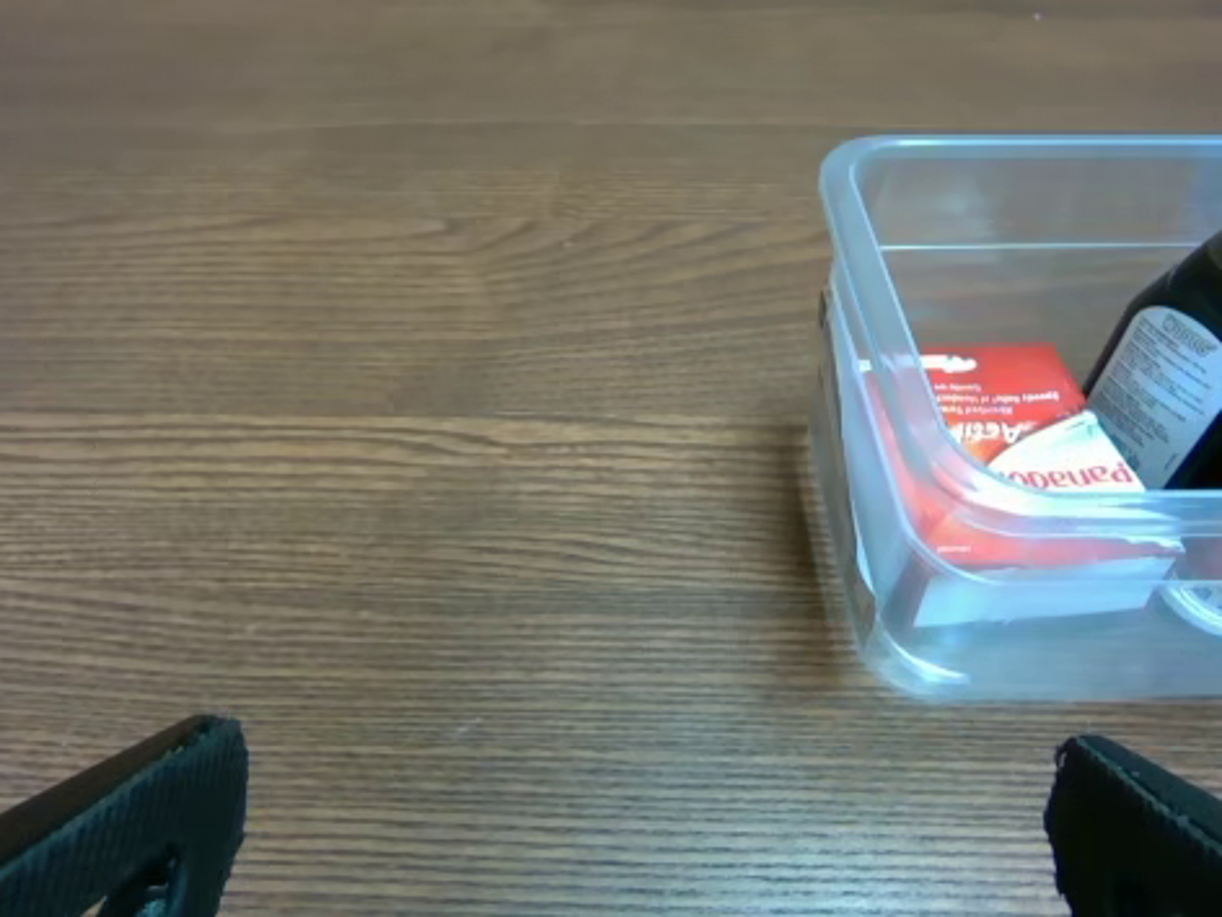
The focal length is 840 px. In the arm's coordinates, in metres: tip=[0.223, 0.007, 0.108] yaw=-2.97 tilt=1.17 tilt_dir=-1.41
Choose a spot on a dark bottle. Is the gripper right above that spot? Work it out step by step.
Dark bottle: pixel (1215, 345)
Spot straight below the gripper: below the picture
Error right in the picture ≈ 0.156 m
Error up in the picture ≈ 0.138 m
Picture right, in the arm's axes = (cos(yaw), sin(yaw)) = (cos(-2.97), sin(-2.97)) = (-0.985, -0.171)
Picture up, in the arm's axes = (-sin(yaw), cos(yaw)) = (0.171, -0.985)
Move = error right · picture right + error up · picture up = 0.156 · (-0.985, -0.171) + 0.138 · (0.171, -0.985) = (-0.130, -0.163) m
Goal = tip + move = (0.223, 0.007) + (-0.130, -0.163) = (0.093, -0.156) m
Length of the move = √((-0.130)² + (-0.163)²) = 0.208 m
Lined up (within 0.02 m)? 0.208 ≥ 0.02, so no
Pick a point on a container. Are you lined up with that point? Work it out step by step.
Container: pixel (1008, 234)
Spot straight below the gripper: below the picture
Error right in the picture ≈ 0.111 m
Error up in the picture ≈ 0.185 m
Picture right, in the arm's axes = (cos(yaw), sin(yaw)) = (cos(-2.97), sin(-2.97)) = (-0.985, -0.171)
Picture up, in the arm's axes = (-sin(yaw), cos(yaw)) = (0.171, -0.985)
Move = error right · picture right + error up · picture up = 0.111 · (-0.985, -0.171) + 0.185 · (0.171, -0.985) = (-0.078, -0.201) m
Goal = tip + move = (0.223, 0.007) + (-0.078, -0.201) = (0.145, -0.194) m
Length of the move = √((-0.078)² + (-0.201)²) = 0.216 m
Lined up (within 0.02 m)? 0.216 ≥ 0.02, so no
